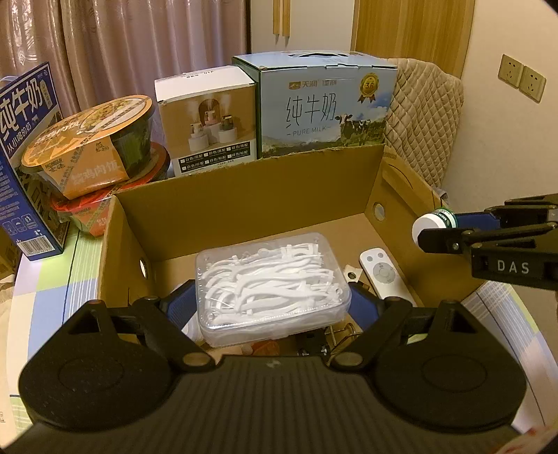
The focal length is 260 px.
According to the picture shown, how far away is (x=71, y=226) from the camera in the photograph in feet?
1.206

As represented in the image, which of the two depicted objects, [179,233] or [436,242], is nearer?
[436,242]

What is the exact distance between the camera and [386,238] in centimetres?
35.1

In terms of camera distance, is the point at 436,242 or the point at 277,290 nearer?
the point at 277,290

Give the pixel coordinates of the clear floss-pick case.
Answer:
[268, 286]

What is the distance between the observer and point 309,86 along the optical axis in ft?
1.117

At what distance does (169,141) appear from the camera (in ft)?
1.048

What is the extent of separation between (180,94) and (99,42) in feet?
3.361

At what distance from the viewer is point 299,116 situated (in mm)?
372

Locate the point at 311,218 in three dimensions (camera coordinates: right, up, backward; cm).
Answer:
(5.4, 0.4, -36.6)

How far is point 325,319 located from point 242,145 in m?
0.304

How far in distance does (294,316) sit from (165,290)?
232 mm

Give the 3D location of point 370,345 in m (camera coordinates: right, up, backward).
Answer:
(0.028, -0.036, -0.066)

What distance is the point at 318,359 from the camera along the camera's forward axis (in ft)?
0.198

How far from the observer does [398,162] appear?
28.9 cm

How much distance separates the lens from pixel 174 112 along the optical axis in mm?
295

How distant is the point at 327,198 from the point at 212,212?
15.2 cm

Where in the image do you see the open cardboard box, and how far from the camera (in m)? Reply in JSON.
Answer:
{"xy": [244, 209], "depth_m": 0.312}

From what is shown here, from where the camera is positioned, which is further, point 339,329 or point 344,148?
point 344,148
